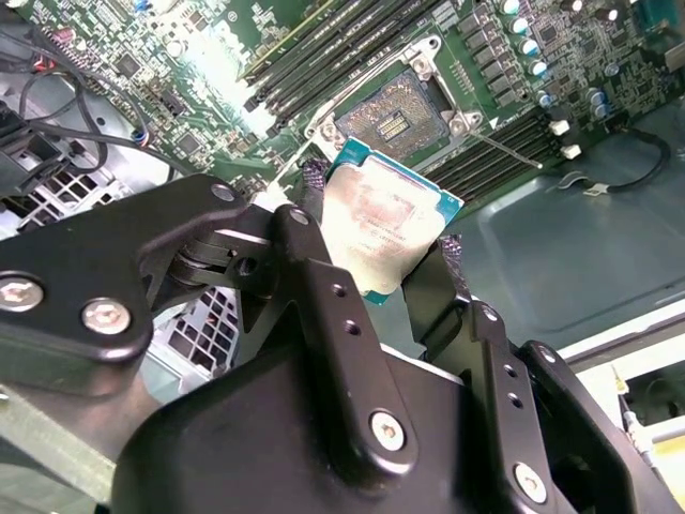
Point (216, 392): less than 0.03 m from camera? no
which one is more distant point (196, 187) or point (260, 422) point (196, 187)
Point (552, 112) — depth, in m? 0.259 m
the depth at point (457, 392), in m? 0.090 m
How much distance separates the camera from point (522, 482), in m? 0.068 m
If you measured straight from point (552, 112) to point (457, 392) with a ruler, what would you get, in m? 0.230 m
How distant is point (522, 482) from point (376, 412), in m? 0.027 m
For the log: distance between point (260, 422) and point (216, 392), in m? 0.008 m
